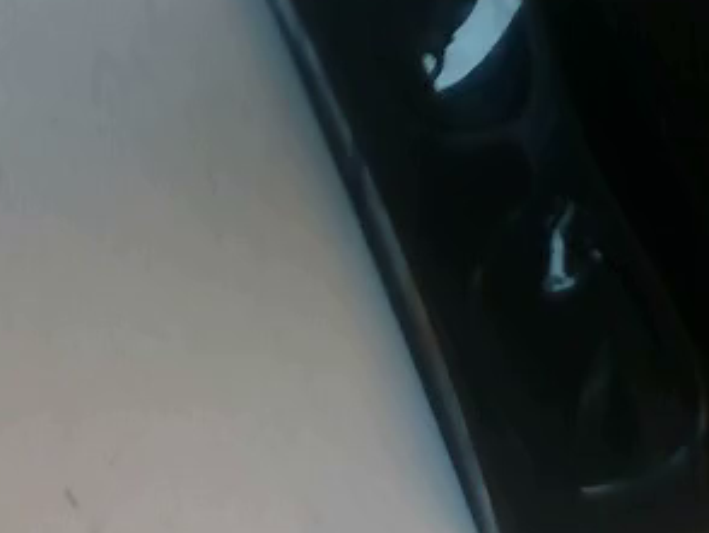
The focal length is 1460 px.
Q: What's the z-distance of the point at (334, 365) from the camera?
A) 89 millimetres
B) 314 millimetres
C) 167 millimetres
A: B) 314 millimetres
Q: Is it more than 140 millimetres from the camera to the point at (15, 507)?
A) No
B) Yes
A: B) Yes
Q: Do you think the point at (654, 51) or the point at (141, 97) is closer to the camera?
A) the point at (141, 97)
B) the point at (654, 51)
A: B) the point at (654, 51)
Q: What distance is the point at (305, 182) from the camera at?
A) 2591 millimetres
B) 650 millimetres
C) 1298 millimetres
D) 326 millimetres
A: D) 326 millimetres
Q: Based on this photo, what's the distance between the point at (399, 495) and the point at (15, 507)?
A) 40 millimetres
B) 80 millimetres
C) 161 millimetres
A: B) 80 millimetres
Q: At what distance from the camera does the point at (399, 495) appear?
A) 305 millimetres
B) 152 millimetres
C) 76 millimetres
A: A) 305 millimetres
Q: Tell me the distance from the camera to the point at (157, 317).
A) 520 millimetres
B) 844 millimetres
C) 320 millimetres
A: C) 320 millimetres
